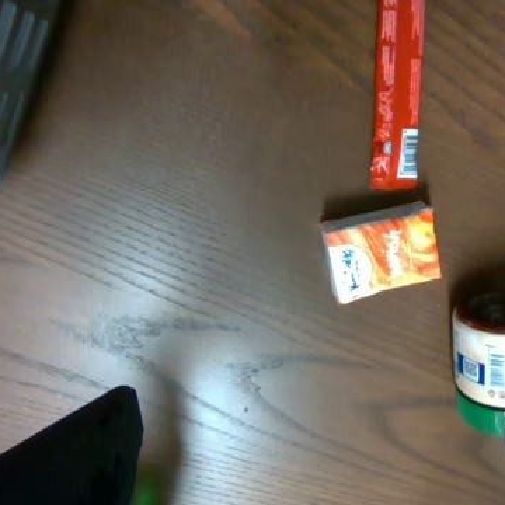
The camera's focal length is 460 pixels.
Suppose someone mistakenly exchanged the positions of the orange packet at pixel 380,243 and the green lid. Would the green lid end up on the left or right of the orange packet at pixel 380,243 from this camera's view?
left
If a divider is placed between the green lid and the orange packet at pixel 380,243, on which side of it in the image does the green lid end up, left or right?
right
